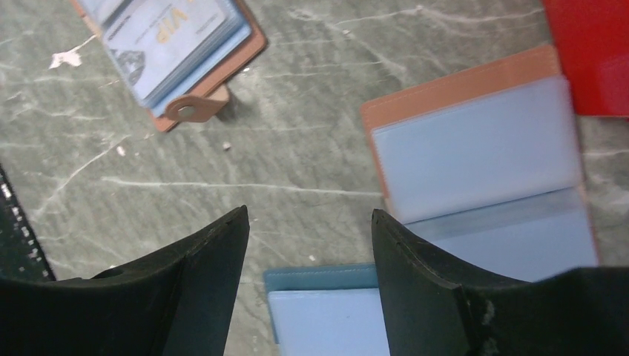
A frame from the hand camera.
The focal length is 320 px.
Q: Suppose you stand behind the camera facing the same way. Which shoulder, left or right, is the card holder at (475,148) closer to?
A: Right.
Q: Sharing only one half of the picture, left or right, which half would mostly show the card holder at (475,148)?
A: Right.
